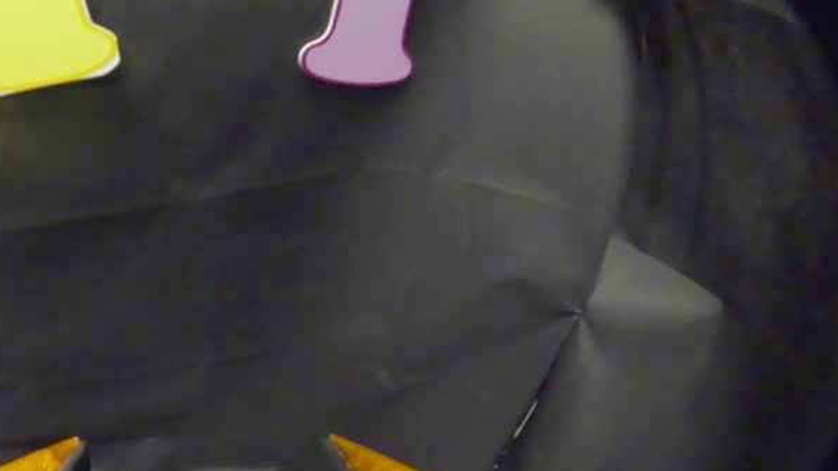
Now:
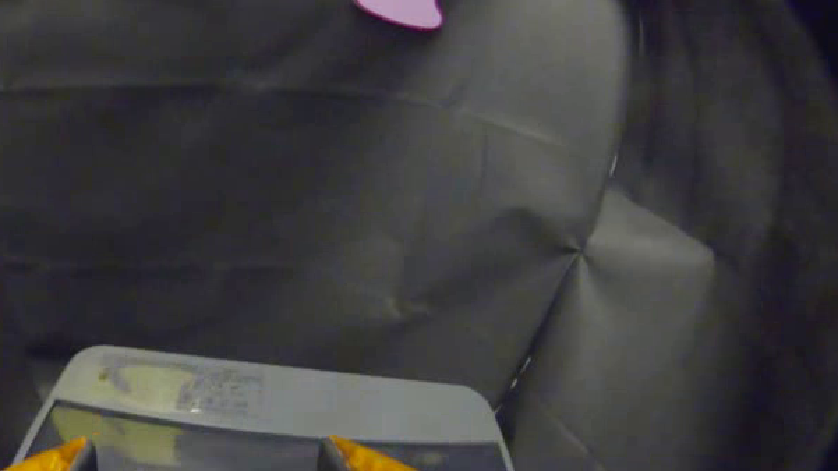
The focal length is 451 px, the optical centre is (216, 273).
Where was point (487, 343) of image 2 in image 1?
[485, 402]
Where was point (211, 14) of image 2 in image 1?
[134, 117]
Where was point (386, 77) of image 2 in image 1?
[354, 146]
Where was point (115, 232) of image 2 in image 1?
[86, 350]
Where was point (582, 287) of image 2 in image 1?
[582, 346]
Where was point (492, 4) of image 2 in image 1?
[471, 33]
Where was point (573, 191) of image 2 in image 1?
[572, 251]
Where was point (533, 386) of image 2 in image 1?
[534, 443]
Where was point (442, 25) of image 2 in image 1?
[414, 72]
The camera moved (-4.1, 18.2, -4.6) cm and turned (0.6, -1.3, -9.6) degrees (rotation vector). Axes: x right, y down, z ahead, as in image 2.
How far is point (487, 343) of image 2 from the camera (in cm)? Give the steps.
Match in image 1: (485, 402)
Lens distortion: too large to triangulate
Depth by eye ≈ 63.6 cm
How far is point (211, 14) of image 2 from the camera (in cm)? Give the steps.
Match in image 1: (134, 117)
Lens distortion: too large to triangulate
Depth by eye ≈ 46.6 cm
